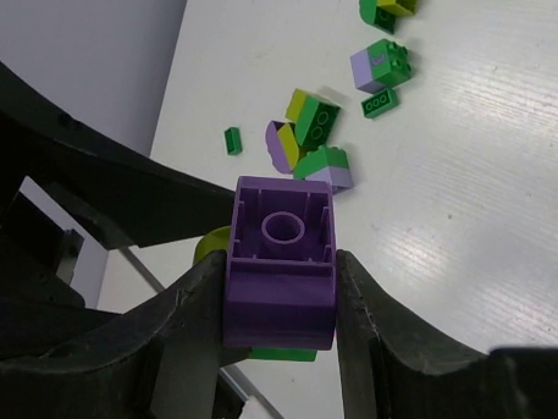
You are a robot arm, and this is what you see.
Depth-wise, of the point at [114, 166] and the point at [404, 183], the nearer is the point at [114, 166].
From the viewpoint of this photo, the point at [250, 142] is 0.576 meters away.
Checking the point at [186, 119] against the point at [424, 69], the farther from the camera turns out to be the point at [186, 119].
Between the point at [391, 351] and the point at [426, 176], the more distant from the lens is the point at [426, 176].
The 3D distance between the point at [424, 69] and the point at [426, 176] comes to 0.093 meters.
